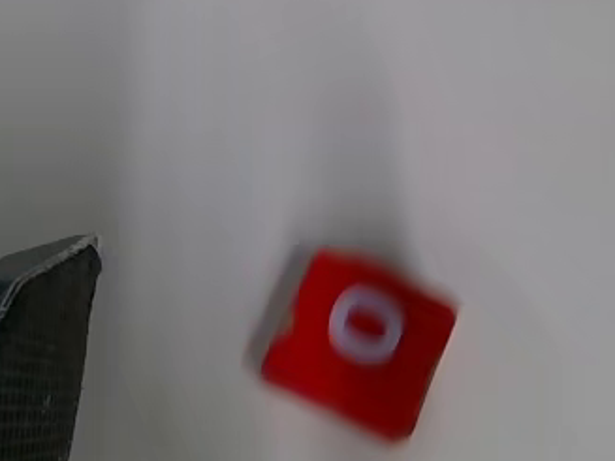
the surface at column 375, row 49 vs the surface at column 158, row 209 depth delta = 3 cm
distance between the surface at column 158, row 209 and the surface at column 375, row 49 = 8 cm
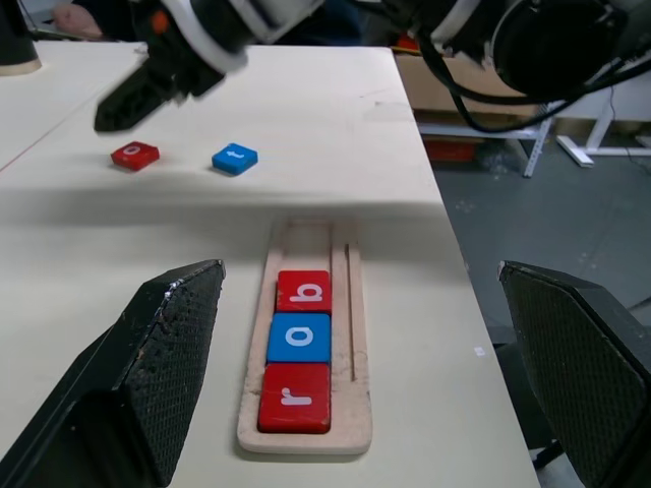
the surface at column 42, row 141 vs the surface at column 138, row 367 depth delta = 33 cm
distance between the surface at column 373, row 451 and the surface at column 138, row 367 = 14 cm
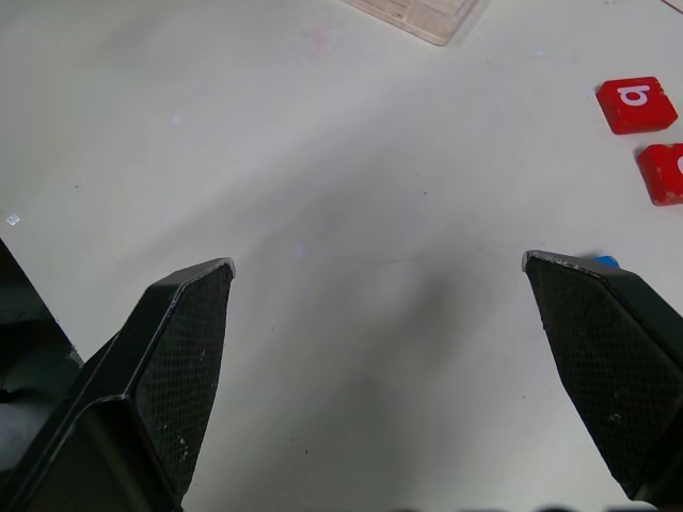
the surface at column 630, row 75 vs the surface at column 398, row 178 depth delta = 3 cm
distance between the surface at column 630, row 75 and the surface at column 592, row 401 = 25 cm
